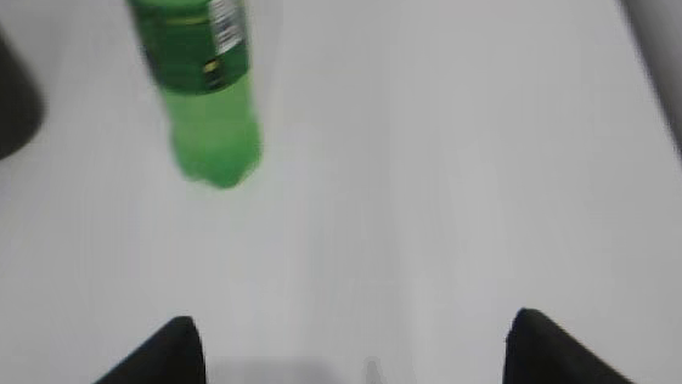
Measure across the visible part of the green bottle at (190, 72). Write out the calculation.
Actual size ≈ 5.1 cm
Edges: (157, 82), (247, 57)
Size in the image = √((247 − 157)² + (82 − 57)²) = 93 px
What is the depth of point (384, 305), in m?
0.374
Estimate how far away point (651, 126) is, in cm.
45.7
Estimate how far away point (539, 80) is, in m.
0.477
